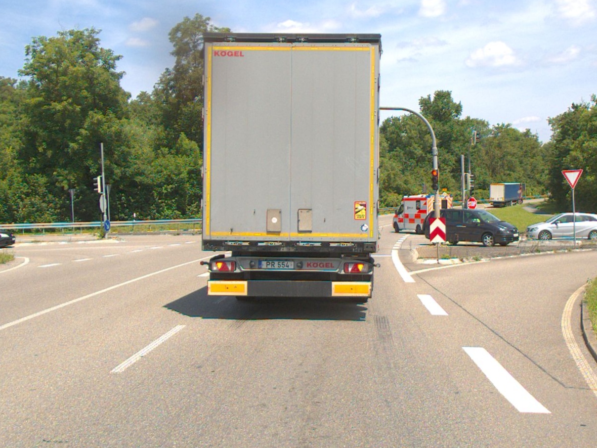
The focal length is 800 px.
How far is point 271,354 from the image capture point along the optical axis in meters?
8.67

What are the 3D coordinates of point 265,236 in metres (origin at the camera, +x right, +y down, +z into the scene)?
(-0.47, 0.17, 11.48)

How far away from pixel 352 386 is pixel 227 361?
169cm

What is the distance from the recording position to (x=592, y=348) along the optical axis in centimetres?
909

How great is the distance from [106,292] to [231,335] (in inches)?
247

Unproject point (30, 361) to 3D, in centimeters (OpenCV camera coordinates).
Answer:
(-281, 137, 851)

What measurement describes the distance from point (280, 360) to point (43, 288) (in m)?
9.70

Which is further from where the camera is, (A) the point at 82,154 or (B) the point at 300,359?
(A) the point at 82,154

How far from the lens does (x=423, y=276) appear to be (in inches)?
774

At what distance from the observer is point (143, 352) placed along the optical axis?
894 cm

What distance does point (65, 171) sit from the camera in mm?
60747

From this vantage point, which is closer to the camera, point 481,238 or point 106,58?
point 481,238

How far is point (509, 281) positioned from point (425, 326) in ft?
26.4

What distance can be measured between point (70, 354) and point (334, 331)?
11.2ft

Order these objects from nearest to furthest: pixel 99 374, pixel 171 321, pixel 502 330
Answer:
pixel 99 374 < pixel 502 330 < pixel 171 321

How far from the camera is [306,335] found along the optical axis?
10.2m

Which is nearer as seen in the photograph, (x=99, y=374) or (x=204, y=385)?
(x=204, y=385)

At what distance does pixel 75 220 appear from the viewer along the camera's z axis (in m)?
61.4

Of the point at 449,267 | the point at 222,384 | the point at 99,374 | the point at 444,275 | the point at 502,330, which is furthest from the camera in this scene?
the point at 449,267

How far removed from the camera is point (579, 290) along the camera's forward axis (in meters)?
16.4

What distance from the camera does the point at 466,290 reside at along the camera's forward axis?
1621 cm

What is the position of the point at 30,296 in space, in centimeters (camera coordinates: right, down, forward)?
(-498, 129, 1512)

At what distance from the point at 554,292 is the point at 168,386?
34.4 ft
